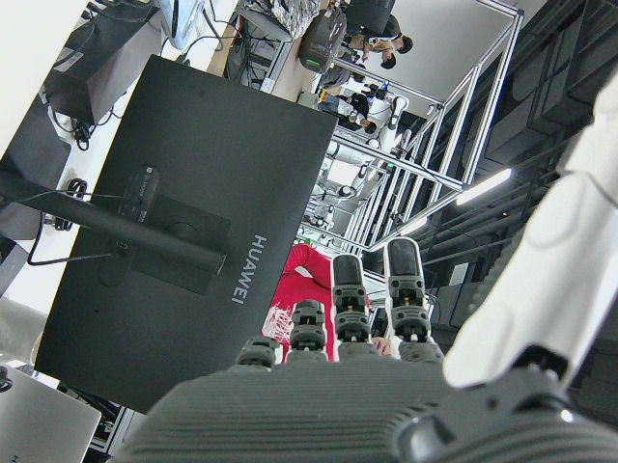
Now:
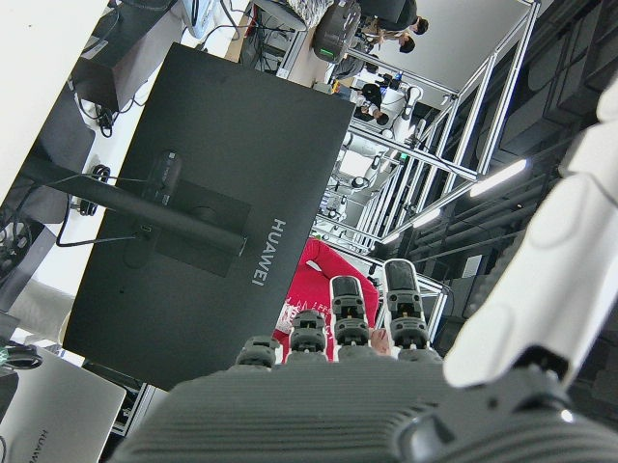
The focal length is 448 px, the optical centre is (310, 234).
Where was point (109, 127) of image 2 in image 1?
[86, 140]
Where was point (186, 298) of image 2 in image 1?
[164, 317]
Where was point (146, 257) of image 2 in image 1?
[122, 274]
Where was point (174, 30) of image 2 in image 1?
[153, 41]
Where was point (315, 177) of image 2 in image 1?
[297, 190]
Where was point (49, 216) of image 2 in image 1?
[21, 232]
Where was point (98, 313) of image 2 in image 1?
[72, 334]
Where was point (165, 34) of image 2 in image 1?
[144, 45]
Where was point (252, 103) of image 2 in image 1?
[232, 117]
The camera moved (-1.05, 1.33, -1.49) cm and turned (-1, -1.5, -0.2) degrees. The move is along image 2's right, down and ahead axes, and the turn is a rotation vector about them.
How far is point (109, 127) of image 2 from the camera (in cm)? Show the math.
Same point in image 1: (86, 140)
Lens distortion: small
Without the rotation = (86, 140) rotated by (1, 1.5, 0.2) degrees = (100, 132)
Disparity in x = 100 - 109 = -9 px, too small to triangulate
Estimated depth ≈ 79.2 cm
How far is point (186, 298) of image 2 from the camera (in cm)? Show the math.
Same point in image 1: (164, 317)
Lens distortion: small
Without the rotation = (164, 317) rotated by (1, 1.5, 0.2) degrees = (177, 308)
Disparity in y = 308 - 298 = 10 px
Pixels from centre = 308 - 234 = 74 px
Depth = (focal length · move down - pixels from centre · move ahead) / disparity = (448 · 1.33 - 74 · (-1.49)) / 10 = (595.84 - (-110.26)) / 10 = 706.1 / 10 = 70.6 cm
